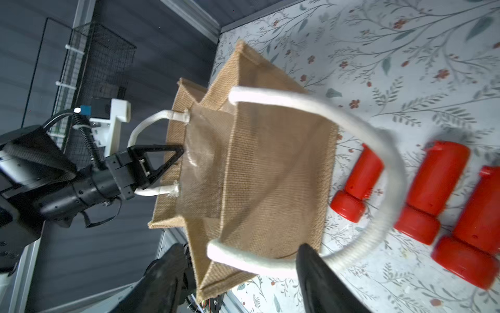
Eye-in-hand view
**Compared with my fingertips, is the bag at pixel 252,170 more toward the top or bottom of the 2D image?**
The bag at pixel 252,170 is nearer the top of the 2D image than the fingertips.

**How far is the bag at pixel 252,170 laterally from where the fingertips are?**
Probably 0.8 centimeters to the right.

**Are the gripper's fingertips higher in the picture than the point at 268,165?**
No.

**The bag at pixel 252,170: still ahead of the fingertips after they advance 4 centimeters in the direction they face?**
yes

